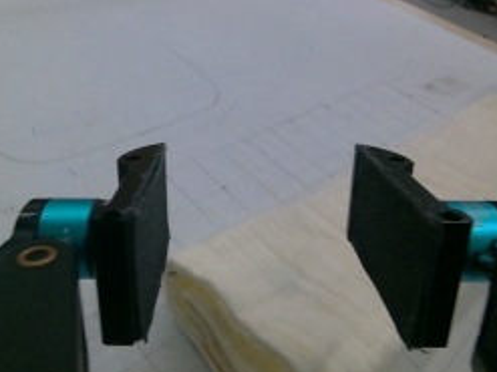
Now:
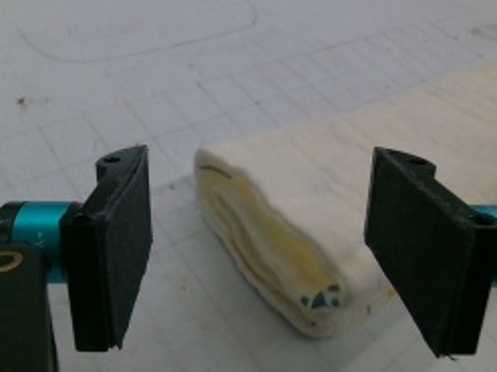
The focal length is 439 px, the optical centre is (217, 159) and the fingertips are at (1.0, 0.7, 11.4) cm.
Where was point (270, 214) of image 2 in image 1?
[238, 328]
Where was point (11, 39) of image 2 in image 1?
out of view
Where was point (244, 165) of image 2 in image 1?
[210, 275]
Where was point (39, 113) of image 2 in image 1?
[4, 224]
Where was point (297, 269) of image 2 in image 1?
out of view
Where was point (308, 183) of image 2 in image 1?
[276, 284]
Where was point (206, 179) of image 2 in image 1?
[175, 284]
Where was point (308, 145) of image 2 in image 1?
[274, 239]
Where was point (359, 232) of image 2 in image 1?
[327, 336]
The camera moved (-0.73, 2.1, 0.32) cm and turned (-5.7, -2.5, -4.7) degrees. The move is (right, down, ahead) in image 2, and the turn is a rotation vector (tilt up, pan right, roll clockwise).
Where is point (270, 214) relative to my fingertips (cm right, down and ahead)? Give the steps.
Same point in image 1: (238, 328)
Lens distortion: small
With the camera's turn undone = (238, 328) rotated by (5.7, 2.5, 4.7) degrees = (244, 282)
Shift in y = 282 - 214 = 68 px
Pixels from centre = 282 - 159 = 123 px
Depth = (focal length * move down - pixels from centre * move ahead) / shift = (439 * 2.1 - 123 * 0.32) / 68 = (921.9 - 39.36) / 68 = 882.54 / 68 = 13.0 cm
Right of the camera = (x - centre x) * depth / focal length = (270 - 217) * 13.0 / 439 = 1.6 cm
Down from the camera = (y - centre y) * depth / focal length = (214 - 159) * 13.0 / 439 = 1.6 cm
Offset = (right, down, depth) - fingertips = (1.6, 1.6, 13.0) - (1.0, 0.7, 11.4) = (0.6, 0.9, 1.6) cm
Is that point where the fingertips would close? maybe
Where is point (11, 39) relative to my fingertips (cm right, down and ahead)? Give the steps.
Same point in image 1: out of view, so can't triangulate
Depth ≈ 21.1 cm
Right of the camera = (x - centre x) * depth / focal length = (11 - 217) * 21.1 / 439 = -9.9 cm
Down from the camera = (y - centre y) * depth / focal length = (39 - 159) * 21.1 / 439 = -5.8 cm
Offset = (right, down, depth) - fingertips = (-9.9, -5.8, 21.1) - (1.0, 0.7, 11.4) = (-10.9, -6.5, 9.7) cm
Is that point where the fingertips would close? no
